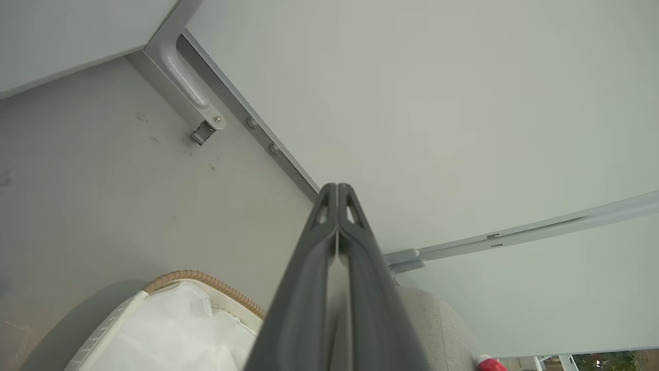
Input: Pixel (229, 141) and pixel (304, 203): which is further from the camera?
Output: pixel (304, 203)
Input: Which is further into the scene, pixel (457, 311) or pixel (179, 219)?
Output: pixel (457, 311)
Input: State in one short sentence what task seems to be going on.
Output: A gripper is being moved about near some white panels, but no specific task is clear.
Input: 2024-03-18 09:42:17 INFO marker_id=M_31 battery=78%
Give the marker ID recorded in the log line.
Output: M_31
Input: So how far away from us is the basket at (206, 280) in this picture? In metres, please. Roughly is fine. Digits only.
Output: 0.35
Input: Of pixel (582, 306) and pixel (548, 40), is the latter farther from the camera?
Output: No
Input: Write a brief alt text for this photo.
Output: Gripper above a lined basket and white panels
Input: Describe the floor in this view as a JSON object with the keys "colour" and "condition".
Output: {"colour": "grey", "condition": "smooth with a few marks"}
